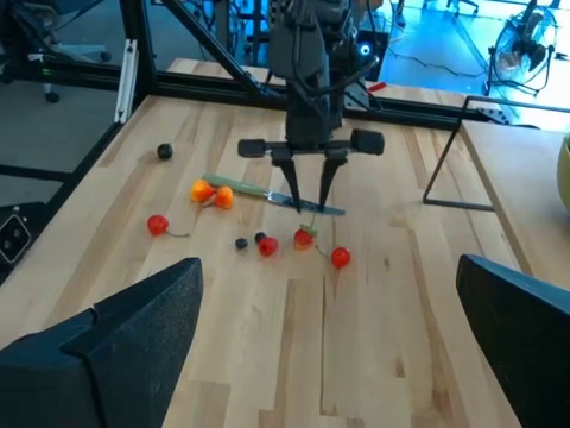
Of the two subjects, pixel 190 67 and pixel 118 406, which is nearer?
pixel 118 406

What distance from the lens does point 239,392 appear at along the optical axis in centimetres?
37.2

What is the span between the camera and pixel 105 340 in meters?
0.07

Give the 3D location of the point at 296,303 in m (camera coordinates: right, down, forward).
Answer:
(0.014, 0.104, 0.448)

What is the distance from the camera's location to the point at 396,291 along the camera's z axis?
0.47 m

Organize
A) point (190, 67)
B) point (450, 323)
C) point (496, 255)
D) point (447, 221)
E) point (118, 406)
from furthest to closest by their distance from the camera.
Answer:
1. point (190, 67)
2. point (447, 221)
3. point (496, 255)
4. point (450, 323)
5. point (118, 406)

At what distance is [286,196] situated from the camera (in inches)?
22.79

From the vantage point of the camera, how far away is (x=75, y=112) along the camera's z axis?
226.6 centimetres

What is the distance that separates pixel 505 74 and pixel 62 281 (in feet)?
11.06

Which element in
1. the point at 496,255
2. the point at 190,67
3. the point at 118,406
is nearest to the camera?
the point at 118,406

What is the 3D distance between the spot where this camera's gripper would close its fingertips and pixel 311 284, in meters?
0.37

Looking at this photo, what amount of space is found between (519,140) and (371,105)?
14.00 inches

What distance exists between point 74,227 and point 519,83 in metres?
3.32

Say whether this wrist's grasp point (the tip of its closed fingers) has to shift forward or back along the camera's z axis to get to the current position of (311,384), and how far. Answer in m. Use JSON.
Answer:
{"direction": "forward", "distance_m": 0.273}

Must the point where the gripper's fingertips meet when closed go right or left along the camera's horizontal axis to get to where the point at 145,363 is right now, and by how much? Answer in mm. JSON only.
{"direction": "left", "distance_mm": 43}

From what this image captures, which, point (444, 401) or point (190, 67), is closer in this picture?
point (444, 401)

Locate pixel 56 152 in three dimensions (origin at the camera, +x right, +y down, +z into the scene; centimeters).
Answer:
(-114.2, -30.7, 197.7)

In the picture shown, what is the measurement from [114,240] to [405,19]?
4140 mm

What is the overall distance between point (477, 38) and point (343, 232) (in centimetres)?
380.0

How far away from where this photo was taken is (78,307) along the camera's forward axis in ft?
1.40

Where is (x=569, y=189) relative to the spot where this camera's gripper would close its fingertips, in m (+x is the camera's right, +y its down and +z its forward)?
(0.231, -0.040, 0.212)

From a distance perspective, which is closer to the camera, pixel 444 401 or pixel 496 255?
pixel 444 401

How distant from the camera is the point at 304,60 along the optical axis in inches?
15.84

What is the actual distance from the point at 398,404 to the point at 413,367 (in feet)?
0.15

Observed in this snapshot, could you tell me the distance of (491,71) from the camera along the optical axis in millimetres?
2875

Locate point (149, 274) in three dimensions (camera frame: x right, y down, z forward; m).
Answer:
(-0.160, 0.071, 0.464)

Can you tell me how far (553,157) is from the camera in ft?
1.45
